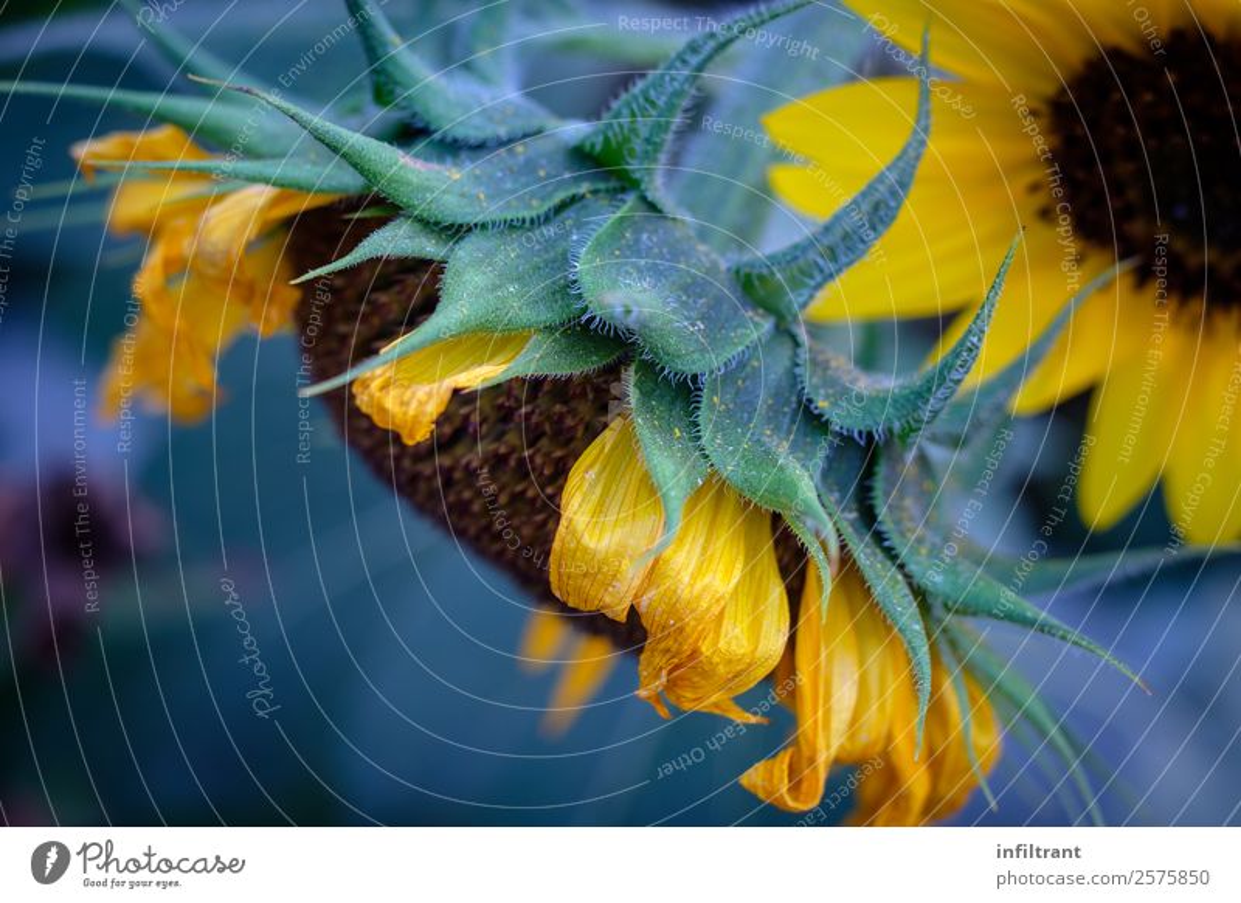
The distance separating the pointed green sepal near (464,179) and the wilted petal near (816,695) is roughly 3.8 inches.
